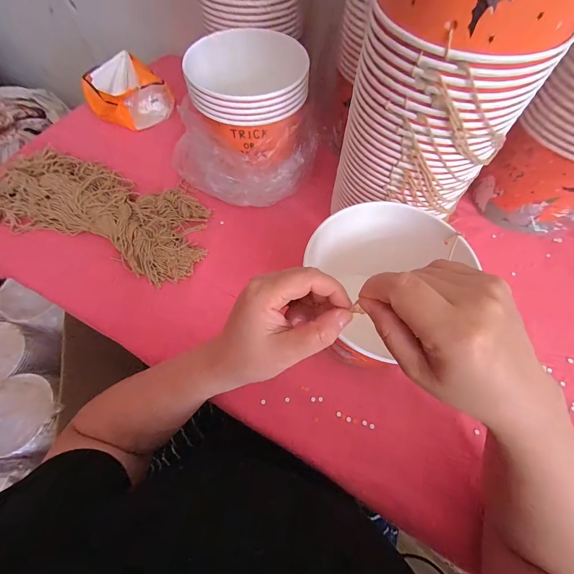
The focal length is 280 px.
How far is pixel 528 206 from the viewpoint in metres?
0.398

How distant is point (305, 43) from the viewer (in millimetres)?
456

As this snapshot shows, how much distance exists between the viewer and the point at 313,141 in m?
0.432

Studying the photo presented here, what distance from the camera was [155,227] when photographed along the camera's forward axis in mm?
415

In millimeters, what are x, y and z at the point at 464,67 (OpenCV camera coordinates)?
(128, -159, 200)

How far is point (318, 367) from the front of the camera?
0.341 meters

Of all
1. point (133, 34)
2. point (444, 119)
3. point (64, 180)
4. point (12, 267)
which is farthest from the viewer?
point (133, 34)

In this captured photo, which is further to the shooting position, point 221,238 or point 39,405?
point 39,405

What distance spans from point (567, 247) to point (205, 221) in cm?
55.8

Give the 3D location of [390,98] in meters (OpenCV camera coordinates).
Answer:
(0.091, -0.165, 0.242)

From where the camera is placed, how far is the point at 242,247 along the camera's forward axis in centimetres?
44.4

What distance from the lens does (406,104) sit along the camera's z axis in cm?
23.5

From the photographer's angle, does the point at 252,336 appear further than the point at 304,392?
No

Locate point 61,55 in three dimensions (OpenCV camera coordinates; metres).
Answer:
(-0.694, -0.710, 0.851)

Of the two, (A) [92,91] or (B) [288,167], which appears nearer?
(B) [288,167]

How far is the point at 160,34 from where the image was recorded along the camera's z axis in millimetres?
928

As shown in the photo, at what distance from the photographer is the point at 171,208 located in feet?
1.417

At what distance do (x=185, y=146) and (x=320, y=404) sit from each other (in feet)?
1.446

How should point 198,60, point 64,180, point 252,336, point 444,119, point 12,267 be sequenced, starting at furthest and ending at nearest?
point 12,267 → point 64,180 → point 198,60 → point 444,119 → point 252,336

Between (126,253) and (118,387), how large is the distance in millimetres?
193

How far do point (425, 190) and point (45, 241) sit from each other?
0.622 m

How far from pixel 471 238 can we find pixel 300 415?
0.373m

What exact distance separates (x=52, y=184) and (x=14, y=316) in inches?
17.79
